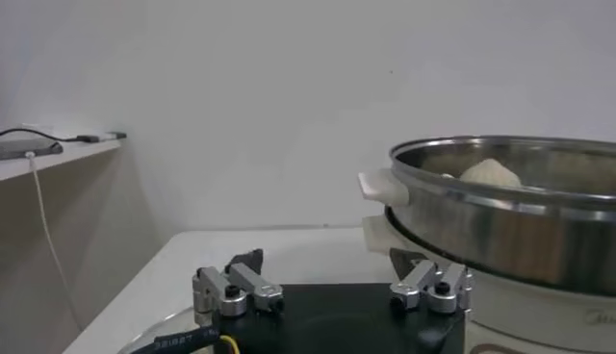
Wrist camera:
How far off is the point at <551, 99> from whoever took this picture in inches? Roughly is fine. Return JSON.
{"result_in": 24}
How far off is the point at <40, 112> from whoever took this picture in inches? Roughly is fine. Return JSON.
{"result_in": 25}
How far off is the point at <544, 206> from whoever took this picture in inches? Roughly is fine. Return JSON.
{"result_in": 9}
How far off is the point at <497, 263> from whoever took this picture in inches? Roughly is fine. Return JSON.
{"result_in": 10}
